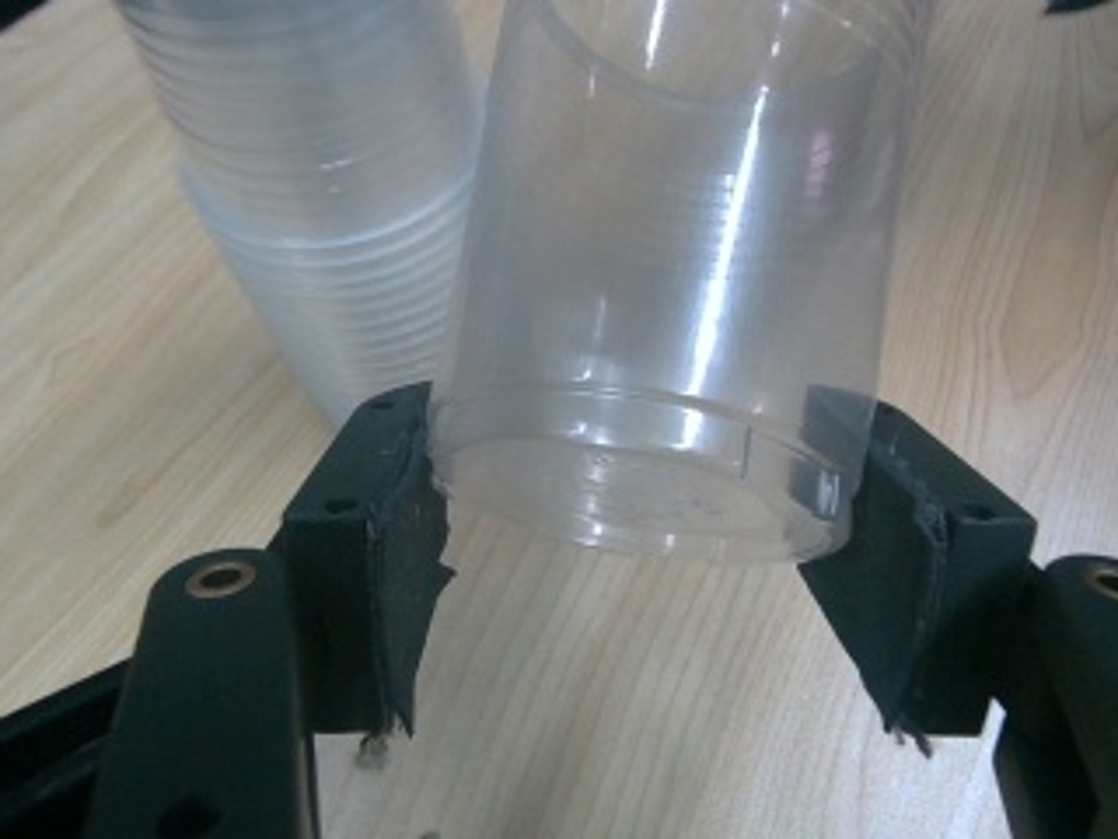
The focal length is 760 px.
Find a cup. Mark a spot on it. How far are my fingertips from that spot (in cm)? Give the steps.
Where the fingertips would meet: pixel (616, 470), depth ≈ 11.4 cm
Cup: pixel (672, 298), depth ≈ 7.9 cm
Forward = object depth − fingertip depth = 7.9 − 11.4 = -3.5 cm
Right of the fingertips ≈ 0.3 cm
Down from the fingertips ≈ -2.0 cm
Total distance = √(forward² + right² + down²) = √((-3.5)² + 0.3² + (-2.0)²) = 4.0 cm
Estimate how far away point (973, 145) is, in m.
0.281
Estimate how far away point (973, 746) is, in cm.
17.4
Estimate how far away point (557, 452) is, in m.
0.082
